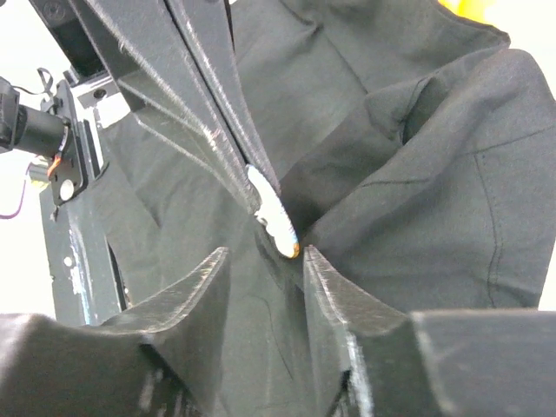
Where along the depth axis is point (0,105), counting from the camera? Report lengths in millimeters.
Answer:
The estimated depth of point (0,105) from the camera is 405 mm.
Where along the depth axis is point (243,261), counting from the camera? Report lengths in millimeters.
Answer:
The estimated depth of point (243,261) from the camera is 325 mm.
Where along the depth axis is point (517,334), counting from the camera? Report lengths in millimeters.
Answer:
The estimated depth of point (517,334) from the camera is 33 mm.
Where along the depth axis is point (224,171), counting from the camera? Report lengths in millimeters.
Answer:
The estimated depth of point (224,171) from the camera is 139 mm.
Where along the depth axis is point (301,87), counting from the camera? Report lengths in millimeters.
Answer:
The estimated depth of point (301,87) from the camera is 323 mm.
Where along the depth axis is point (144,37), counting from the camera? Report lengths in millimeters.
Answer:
The estimated depth of point (144,37) from the camera is 109 mm.
